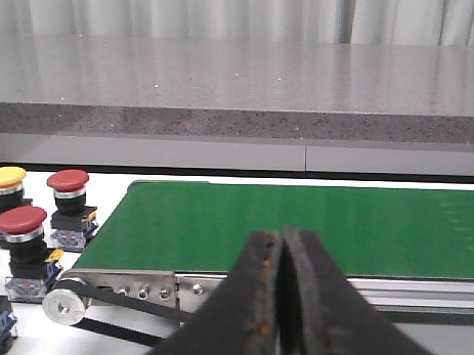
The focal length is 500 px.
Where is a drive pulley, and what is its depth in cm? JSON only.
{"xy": [63, 306], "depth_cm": 32.9}
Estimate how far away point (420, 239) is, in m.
0.39
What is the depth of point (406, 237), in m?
0.40
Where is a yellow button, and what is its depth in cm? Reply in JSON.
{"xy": [4, 177], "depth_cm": 47.9}
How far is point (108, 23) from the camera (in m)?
1.23
